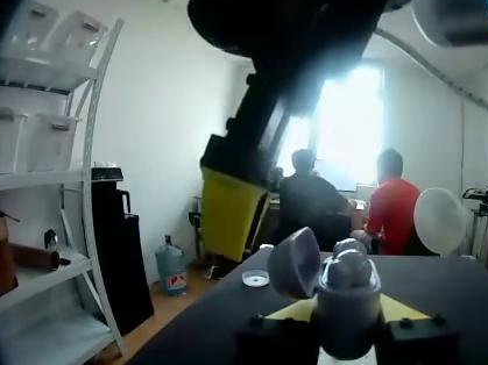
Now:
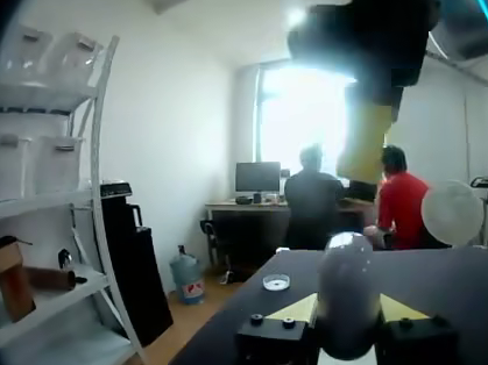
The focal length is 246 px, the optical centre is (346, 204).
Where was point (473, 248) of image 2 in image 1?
[462, 258]
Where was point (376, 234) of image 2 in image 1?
[364, 238]
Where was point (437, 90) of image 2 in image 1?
[436, 99]
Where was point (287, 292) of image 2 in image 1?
[267, 289]
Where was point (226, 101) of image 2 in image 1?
[225, 95]
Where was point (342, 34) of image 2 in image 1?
moved
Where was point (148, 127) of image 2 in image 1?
[145, 114]
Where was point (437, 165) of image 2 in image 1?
[430, 174]
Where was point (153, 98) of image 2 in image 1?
[152, 85]
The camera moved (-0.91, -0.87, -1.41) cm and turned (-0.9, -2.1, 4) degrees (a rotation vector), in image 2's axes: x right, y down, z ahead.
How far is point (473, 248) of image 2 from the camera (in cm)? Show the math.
Match in image 1: (462, 258)
Lens distortion: too large to triangulate
Depth ≈ 72.6 cm
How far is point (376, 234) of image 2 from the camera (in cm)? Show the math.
Match in image 1: (364, 238)
Lens distortion: small
With the camera's turn undone = (364, 238) rotated by (0.9, 2.1, -4) degrees = (375, 233)
Shift in x = 375 − 376 = -1 px, too small to triangulate
Depth ≈ 176.7 cm
